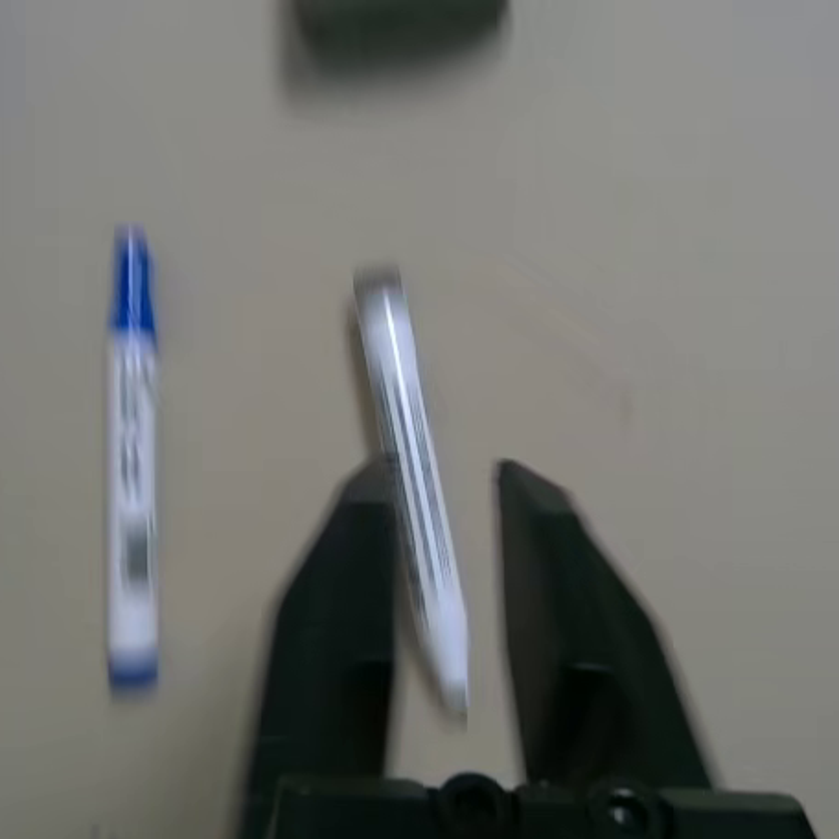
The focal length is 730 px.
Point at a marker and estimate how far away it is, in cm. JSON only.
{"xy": [385, 322], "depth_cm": 20.8}
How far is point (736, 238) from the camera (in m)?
0.200
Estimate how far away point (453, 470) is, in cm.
20.6
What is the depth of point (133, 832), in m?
0.209
